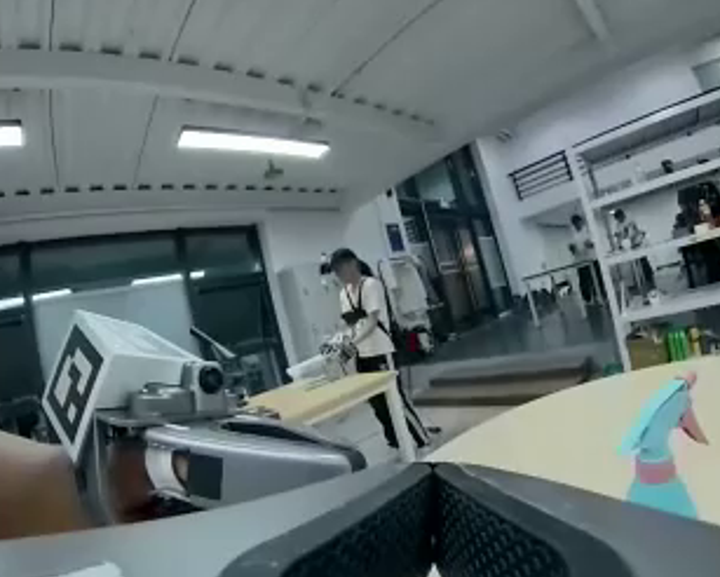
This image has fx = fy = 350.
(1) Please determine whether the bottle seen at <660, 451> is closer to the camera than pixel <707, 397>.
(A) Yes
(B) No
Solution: A
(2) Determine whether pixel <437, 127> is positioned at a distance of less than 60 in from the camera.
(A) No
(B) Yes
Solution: A
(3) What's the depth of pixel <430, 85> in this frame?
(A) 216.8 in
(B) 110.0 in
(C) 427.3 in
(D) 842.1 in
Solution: B
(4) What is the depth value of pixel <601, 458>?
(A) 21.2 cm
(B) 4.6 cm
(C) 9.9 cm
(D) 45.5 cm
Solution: D
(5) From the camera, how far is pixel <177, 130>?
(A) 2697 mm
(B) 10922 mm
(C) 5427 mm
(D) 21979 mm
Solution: A
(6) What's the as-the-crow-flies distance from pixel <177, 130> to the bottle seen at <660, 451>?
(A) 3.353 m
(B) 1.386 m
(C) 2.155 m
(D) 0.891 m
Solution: A
